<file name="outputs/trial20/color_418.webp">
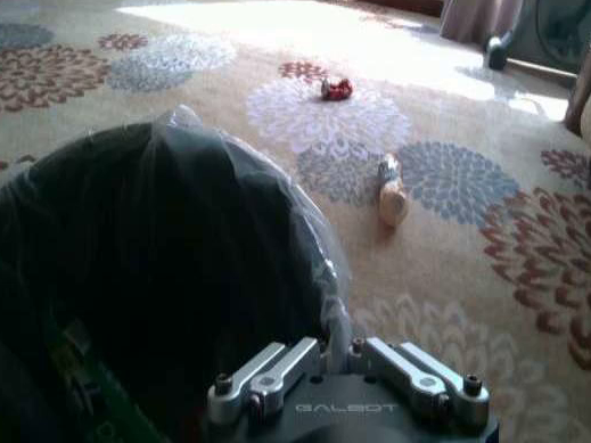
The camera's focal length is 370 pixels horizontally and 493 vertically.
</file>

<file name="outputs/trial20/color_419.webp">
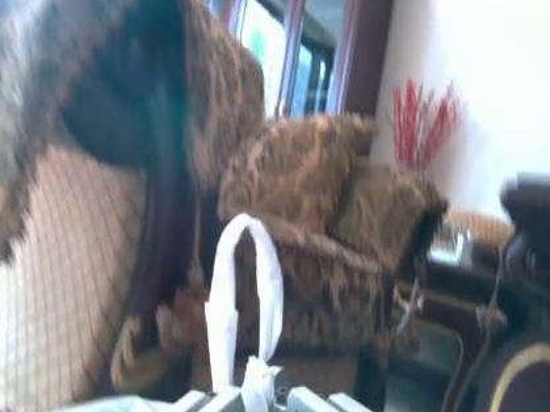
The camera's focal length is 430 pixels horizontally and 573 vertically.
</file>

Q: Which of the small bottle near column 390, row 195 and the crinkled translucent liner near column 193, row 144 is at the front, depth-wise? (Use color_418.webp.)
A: The closer one is the crinkled translucent liner.
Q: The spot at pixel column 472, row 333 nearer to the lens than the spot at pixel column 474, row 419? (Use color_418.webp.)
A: No
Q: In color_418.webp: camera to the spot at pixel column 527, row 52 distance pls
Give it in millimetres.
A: Roughly 1859 mm.
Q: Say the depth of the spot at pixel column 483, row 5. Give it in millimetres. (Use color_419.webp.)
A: 2569 mm or so.
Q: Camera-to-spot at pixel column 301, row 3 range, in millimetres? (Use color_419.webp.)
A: I'd say 2880 mm.
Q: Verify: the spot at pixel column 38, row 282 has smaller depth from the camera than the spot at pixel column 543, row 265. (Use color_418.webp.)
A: Yes
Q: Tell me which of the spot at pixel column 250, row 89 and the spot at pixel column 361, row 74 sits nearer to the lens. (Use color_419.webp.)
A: the spot at pixel column 250, row 89
